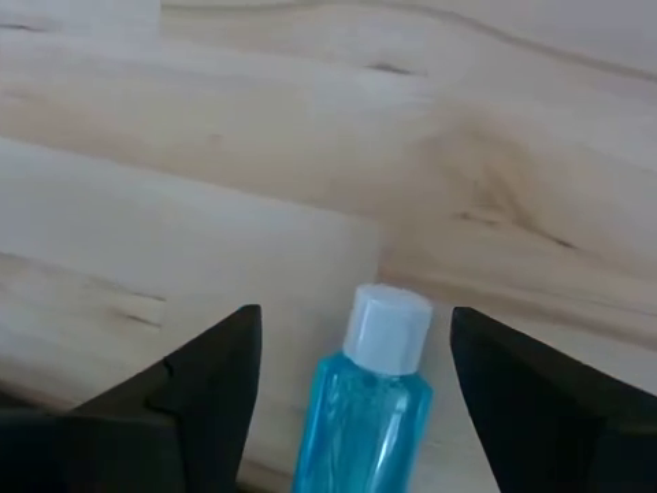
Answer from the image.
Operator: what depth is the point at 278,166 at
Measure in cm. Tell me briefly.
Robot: Looks like 14.2 centimeters.
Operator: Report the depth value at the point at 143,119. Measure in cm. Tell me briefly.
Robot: It's 14.8 centimeters away.
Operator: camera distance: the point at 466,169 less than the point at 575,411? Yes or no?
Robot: No.
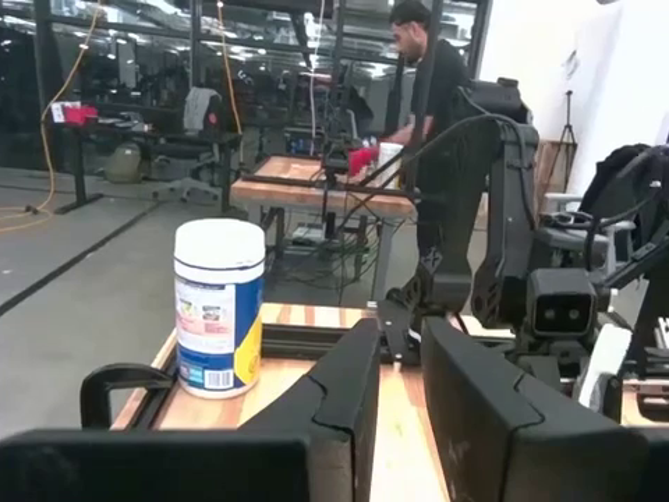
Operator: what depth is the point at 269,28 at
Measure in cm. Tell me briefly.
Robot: Looks like 426.3 centimeters.
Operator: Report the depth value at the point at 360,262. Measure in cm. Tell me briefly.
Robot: It's 298.2 centimeters away.
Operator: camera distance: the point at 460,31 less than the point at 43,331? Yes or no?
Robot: No.
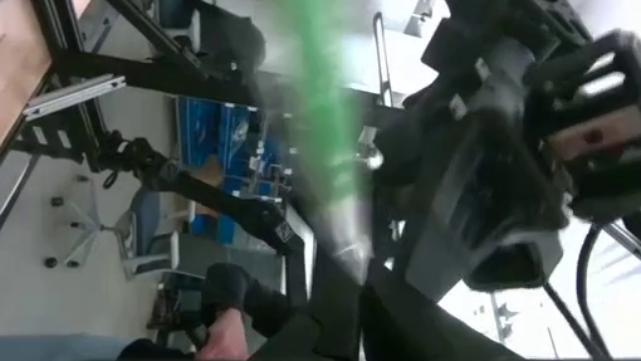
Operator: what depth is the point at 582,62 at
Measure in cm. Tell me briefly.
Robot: Looks like 13.5 centimeters.
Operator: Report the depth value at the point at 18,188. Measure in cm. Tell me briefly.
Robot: It's 210.8 centimeters away.
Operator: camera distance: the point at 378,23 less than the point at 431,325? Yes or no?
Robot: No.
